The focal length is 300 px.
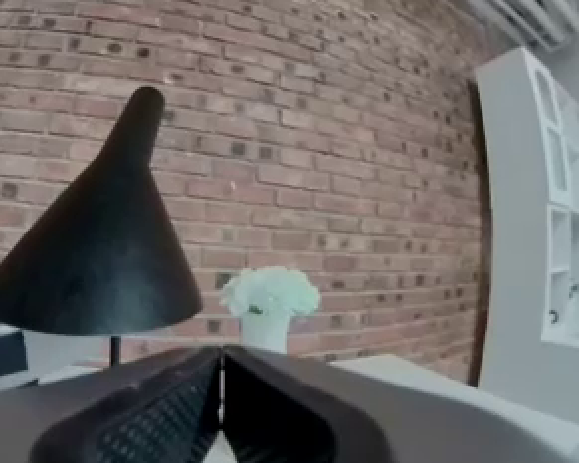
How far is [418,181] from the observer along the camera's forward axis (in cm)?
109.5

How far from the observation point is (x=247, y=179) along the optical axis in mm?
784

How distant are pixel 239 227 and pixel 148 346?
1.241 feet

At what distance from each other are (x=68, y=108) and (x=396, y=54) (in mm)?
1179

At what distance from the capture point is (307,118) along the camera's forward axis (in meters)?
0.873

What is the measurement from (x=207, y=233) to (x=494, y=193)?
119.4 centimetres

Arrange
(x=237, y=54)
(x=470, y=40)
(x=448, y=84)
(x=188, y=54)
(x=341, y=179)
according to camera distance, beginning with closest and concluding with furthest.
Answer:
1. (x=188, y=54)
2. (x=237, y=54)
3. (x=341, y=179)
4. (x=448, y=84)
5. (x=470, y=40)

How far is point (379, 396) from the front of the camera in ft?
0.257

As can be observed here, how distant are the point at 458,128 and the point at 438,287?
0.686 m

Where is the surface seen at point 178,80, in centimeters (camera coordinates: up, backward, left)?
(39.8, -69.0, 28.4)

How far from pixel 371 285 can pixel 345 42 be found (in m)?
0.835

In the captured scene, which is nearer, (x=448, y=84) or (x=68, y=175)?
(x=68, y=175)

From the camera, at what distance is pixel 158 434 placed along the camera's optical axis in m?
0.070

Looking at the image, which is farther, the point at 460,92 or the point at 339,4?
the point at 460,92

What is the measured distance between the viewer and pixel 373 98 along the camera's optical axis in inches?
39.49

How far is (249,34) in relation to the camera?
2.583ft

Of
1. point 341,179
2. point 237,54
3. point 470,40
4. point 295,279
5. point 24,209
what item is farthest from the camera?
point 470,40

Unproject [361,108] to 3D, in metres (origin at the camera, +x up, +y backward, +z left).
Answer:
(0.409, -0.974, -0.253)

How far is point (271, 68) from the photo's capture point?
0.820 meters

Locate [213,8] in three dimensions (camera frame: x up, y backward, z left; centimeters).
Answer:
(66.6, -73.4, 20.3)

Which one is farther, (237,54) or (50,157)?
(237,54)

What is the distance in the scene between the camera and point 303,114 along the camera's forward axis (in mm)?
867

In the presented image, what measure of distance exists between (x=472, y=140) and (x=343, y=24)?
0.793 metres
